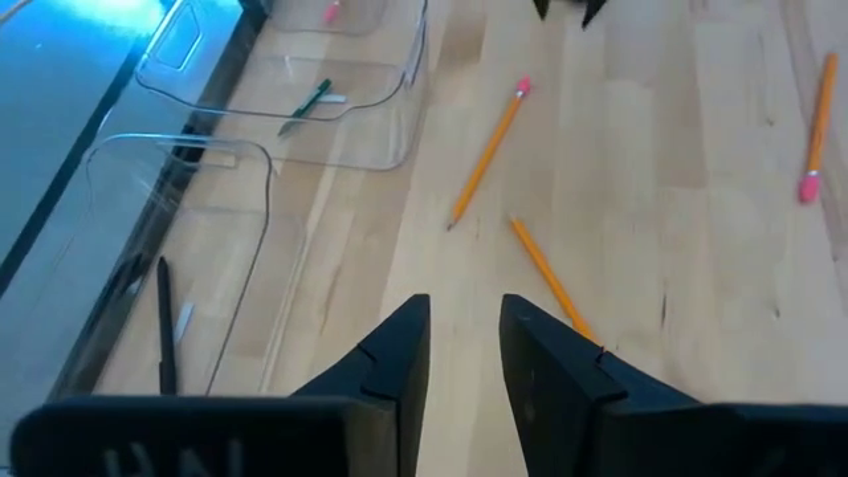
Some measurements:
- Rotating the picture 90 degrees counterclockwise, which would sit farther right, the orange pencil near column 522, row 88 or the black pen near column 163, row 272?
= the black pen
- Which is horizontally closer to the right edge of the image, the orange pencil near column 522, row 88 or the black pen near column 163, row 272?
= the orange pencil
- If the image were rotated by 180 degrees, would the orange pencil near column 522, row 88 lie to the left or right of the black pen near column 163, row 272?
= left
